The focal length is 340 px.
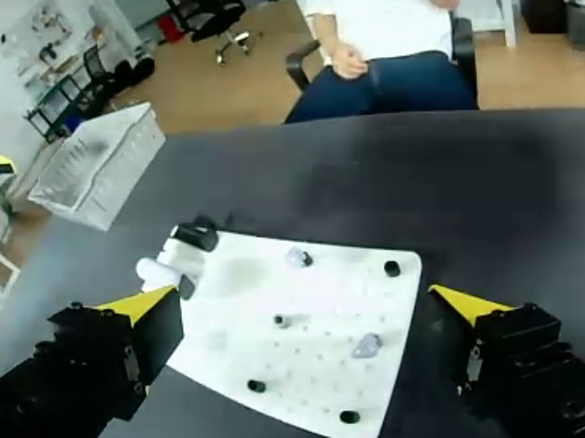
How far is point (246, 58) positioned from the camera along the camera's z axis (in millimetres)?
2651

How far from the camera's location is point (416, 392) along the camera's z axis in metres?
0.207

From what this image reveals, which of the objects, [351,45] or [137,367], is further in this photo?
[351,45]

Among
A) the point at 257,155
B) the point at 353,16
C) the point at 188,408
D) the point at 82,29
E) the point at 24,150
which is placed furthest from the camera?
the point at 82,29

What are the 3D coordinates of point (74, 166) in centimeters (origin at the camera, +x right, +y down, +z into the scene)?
(-55.1, -11.3, 71.4)

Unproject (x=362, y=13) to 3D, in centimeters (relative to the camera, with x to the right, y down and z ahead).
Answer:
(20.2, -60.1, 84.5)

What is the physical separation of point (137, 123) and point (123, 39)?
4.676 meters

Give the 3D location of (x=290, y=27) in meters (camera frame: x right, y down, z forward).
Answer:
(-0.035, -1.711, 2.694)

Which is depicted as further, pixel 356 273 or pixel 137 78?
pixel 137 78

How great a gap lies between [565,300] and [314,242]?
0.755ft

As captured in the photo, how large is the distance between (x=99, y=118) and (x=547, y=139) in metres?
0.832

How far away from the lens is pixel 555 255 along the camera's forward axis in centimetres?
20.8

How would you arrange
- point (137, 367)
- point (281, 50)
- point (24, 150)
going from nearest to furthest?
point (137, 367), point (281, 50), point (24, 150)

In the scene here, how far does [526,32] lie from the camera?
4.561ft

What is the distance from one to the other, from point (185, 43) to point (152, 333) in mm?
4688

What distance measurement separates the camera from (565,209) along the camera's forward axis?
22.1 cm

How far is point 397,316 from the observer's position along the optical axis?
0.796 feet

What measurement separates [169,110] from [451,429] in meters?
2.943

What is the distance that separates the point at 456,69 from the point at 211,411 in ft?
2.886

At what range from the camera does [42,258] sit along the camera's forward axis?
0.577m

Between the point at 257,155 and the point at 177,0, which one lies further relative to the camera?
the point at 177,0

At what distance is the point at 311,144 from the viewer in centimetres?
41.2

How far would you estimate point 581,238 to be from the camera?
0.202 metres
